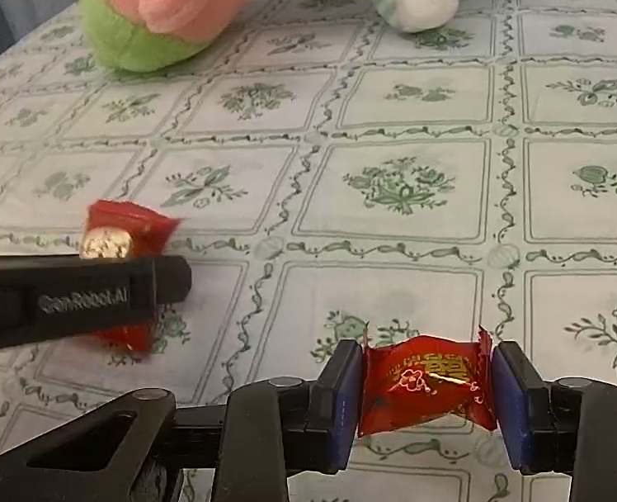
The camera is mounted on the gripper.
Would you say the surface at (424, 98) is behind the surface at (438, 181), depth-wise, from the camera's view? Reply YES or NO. YES.
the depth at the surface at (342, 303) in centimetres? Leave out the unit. 24.9
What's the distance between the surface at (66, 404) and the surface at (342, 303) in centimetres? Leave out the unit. 12.5
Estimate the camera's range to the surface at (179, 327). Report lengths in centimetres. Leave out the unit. 25.9
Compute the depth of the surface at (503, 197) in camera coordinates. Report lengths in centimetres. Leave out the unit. 27.3
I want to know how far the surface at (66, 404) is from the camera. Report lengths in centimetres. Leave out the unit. 24.0
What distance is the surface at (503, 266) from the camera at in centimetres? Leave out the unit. 24.3
